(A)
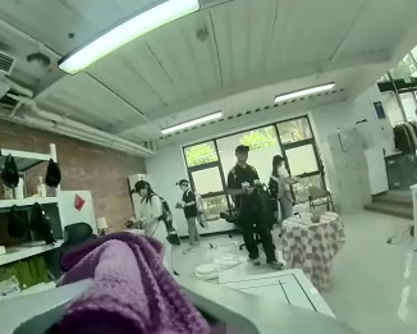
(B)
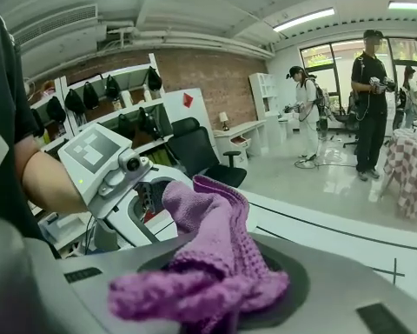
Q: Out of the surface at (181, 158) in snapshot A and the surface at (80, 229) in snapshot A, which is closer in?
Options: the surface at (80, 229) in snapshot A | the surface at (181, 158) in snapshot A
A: the surface at (80, 229) in snapshot A
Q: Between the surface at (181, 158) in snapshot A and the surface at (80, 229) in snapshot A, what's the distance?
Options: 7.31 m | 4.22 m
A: 4.22 m
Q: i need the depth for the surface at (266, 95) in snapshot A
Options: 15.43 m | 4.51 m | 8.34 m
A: 4.51 m
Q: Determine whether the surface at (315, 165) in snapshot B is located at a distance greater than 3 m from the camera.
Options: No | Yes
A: No
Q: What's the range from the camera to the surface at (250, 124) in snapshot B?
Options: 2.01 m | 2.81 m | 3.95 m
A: 2.81 m
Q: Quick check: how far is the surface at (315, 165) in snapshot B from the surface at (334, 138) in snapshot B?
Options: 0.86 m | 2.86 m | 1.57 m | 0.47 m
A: 1.57 m
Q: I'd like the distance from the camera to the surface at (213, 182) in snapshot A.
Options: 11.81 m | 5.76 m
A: 5.76 m
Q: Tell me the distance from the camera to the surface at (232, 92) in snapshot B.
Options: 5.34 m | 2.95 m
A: 2.95 m
